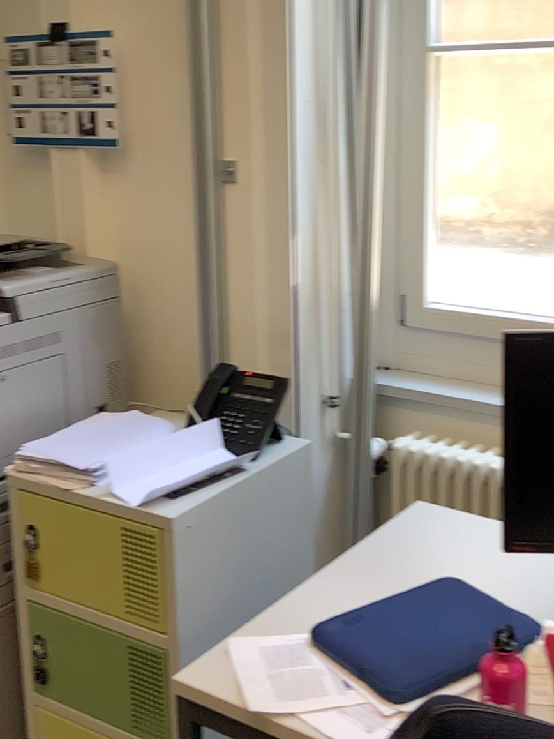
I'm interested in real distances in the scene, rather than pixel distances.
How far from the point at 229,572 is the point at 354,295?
78cm

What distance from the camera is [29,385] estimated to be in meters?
2.42

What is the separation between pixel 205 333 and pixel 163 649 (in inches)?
34.0

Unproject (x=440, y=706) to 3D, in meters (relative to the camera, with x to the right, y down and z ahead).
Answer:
(0.18, 0.36, 1.13)

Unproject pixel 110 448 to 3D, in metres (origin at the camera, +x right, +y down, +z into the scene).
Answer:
(-0.37, 0.17, 2.29)

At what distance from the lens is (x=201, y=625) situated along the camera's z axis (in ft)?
7.10

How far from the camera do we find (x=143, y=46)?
8.35 ft

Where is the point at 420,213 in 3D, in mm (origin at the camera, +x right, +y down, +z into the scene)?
(393, -424, 2738)

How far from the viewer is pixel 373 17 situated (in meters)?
2.49

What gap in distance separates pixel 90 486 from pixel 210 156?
0.86 metres

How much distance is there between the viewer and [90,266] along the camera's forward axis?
104 inches

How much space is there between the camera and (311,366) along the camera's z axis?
8.52 ft

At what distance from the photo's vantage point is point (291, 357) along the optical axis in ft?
8.43

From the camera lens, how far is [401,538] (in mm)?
2091

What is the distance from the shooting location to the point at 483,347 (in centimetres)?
282
